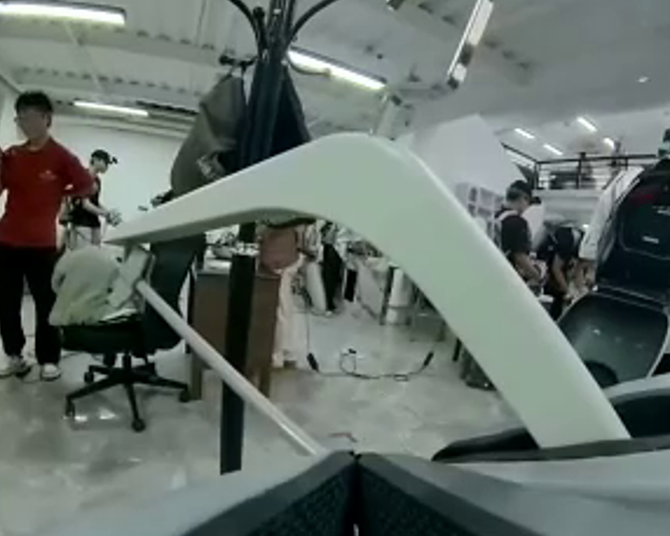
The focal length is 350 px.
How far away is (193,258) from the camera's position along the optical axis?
6.137ft

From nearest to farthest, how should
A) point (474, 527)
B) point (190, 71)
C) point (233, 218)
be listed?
point (474, 527), point (233, 218), point (190, 71)

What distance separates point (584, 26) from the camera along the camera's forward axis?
2.108 metres

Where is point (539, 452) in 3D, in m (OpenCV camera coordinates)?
(0.054, 0.049, 0.078)

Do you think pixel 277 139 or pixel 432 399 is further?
pixel 432 399

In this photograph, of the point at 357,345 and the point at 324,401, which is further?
the point at 357,345

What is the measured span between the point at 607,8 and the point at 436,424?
3.141 m

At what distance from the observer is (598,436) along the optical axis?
0.079 m

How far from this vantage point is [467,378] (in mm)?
2823

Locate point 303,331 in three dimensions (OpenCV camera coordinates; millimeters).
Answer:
(-237, 470, 2593)

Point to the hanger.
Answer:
(401, 216)

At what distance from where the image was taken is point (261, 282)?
2014 mm

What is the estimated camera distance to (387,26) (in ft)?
9.384

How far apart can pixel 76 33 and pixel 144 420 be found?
13.360 feet

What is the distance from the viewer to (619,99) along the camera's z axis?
9.467ft

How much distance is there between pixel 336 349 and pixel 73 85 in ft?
17.139

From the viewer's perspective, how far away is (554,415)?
0.087 meters

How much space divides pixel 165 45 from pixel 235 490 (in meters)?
4.687
